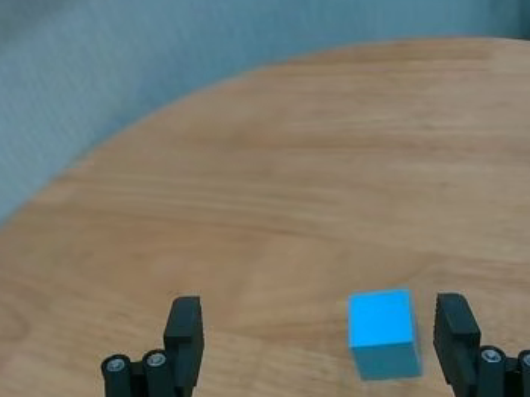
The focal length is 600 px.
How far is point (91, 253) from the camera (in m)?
0.43
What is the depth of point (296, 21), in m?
0.73
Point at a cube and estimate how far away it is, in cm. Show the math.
Location: (383, 344)
Endpoints: (378, 291), (387, 377)
Span in the image = sqrt((387 - 378)**2 + (377 - 291)**2) = 86 px
Actual span ~ 4.1 cm
Distance from the camera = focal length * actual span / span in the image = 600 * 4.1 / 86 = 28.6 cm
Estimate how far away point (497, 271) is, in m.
0.32
